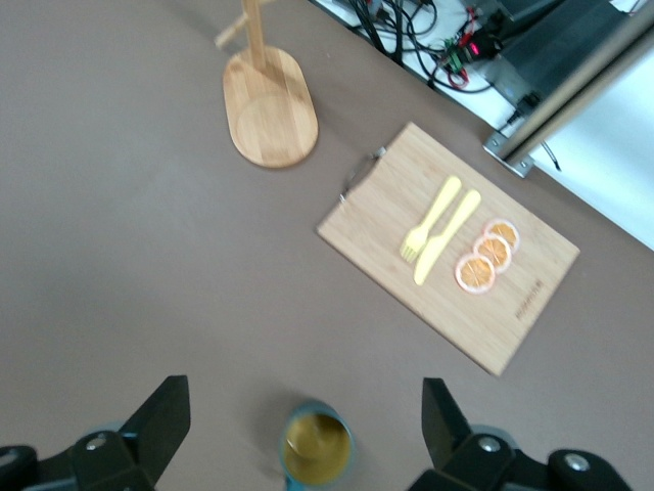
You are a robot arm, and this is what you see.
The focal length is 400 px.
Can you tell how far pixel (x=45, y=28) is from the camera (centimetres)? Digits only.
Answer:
64.4
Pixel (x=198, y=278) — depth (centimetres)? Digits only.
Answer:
56.4
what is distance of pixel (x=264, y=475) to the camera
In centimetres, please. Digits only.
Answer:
50.8
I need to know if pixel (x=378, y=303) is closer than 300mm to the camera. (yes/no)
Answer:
No.
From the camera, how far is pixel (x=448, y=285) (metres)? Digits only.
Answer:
0.573
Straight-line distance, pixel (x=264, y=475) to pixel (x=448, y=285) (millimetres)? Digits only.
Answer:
356
